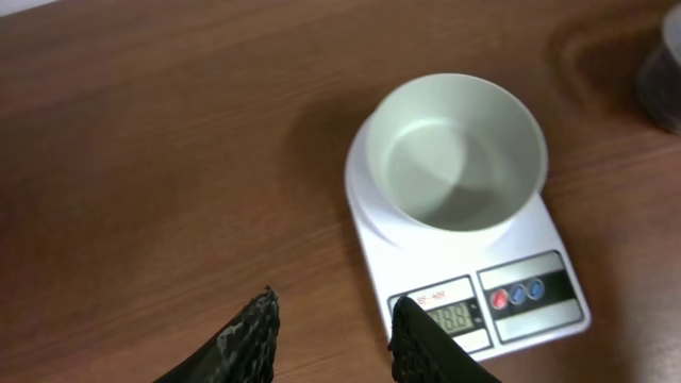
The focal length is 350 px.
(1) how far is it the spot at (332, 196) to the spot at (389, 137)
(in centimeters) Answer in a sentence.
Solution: The distance is about 8.0 cm.
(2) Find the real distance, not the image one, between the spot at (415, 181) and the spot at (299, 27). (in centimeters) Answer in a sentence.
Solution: That's roughly 23.6 cm.
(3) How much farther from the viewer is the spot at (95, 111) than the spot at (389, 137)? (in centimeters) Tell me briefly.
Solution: By about 9.3 cm.
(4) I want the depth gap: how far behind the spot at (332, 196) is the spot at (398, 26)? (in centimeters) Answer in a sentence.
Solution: It's 6.1 cm deeper.
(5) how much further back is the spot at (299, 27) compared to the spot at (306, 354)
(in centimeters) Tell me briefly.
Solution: Roughly 11.1 cm farther from the camera.
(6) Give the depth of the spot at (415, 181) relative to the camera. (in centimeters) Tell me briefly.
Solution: Maybe 27.6 cm.
